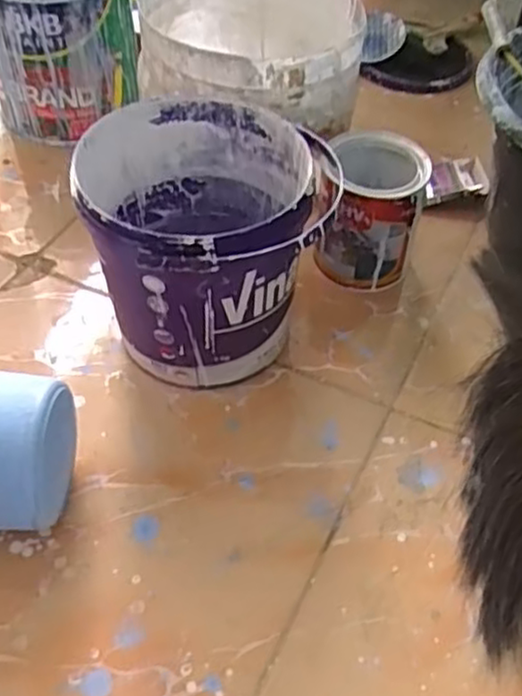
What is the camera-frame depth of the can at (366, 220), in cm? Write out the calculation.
Edges: (384, 132), (361, 290)
Real span across the line of sight ≈ 16.3 cm
Apparent span = √((384 − 361)² + (290 − 132)²) = 160 px
Focal length ≈ 700 px
Distance from the camera = focal length × real span / apparent span = 700 × 16.3 / 160 = 71.3 cm
